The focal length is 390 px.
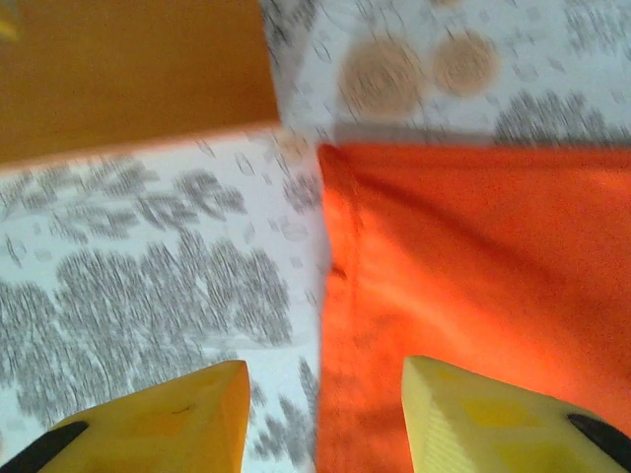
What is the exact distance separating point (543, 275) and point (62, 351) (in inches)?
9.09

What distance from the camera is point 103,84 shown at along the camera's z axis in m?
0.153

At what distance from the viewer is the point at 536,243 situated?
0.188 meters

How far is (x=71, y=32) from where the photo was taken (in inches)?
5.91

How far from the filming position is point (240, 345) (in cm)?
18.3

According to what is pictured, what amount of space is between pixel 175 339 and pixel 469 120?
0.175 metres

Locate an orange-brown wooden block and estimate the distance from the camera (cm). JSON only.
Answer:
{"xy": [127, 69], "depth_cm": 15.3}

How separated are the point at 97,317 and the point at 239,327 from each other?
0.065 metres

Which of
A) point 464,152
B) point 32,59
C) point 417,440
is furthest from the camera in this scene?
point 464,152

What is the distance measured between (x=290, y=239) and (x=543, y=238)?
125mm

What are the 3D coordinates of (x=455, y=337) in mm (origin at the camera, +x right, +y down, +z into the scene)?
(64, 47, 178)

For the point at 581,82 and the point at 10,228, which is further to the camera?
the point at 581,82

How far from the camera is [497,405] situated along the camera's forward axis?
2.79 inches

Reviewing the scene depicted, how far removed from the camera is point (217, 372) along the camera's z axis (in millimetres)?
83

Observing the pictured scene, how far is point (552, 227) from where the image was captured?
0.189m

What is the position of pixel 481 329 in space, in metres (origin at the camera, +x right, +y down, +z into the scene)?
(0.075, 0.043, 0.176)

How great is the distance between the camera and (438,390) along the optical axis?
0.072m

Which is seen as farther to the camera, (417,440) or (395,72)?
(395,72)
